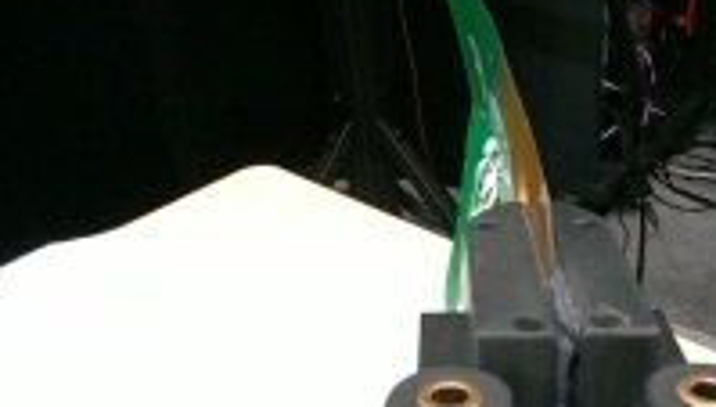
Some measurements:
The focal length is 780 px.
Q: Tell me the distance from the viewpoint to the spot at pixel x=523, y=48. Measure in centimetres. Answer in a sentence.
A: The camera sees the spot at pixel x=523, y=48 at a depth of 158.3 centimetres.
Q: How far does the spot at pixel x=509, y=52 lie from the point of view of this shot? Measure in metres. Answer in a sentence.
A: The spot at pixel x=509, y=52 is at a depth of 1.610 metres.
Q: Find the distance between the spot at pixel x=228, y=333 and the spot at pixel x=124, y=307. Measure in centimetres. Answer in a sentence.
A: Going straight from the spot at pixel x=228, y=333 to the spot at pixel x=124, y=307 covers 7.5 centimetres.
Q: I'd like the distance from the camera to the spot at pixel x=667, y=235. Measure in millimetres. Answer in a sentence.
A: The spot at pixel x=667, y=235 sits 1630 millimetres from the camera.
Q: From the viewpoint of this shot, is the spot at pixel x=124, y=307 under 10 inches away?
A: no
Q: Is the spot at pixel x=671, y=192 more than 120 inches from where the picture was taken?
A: no
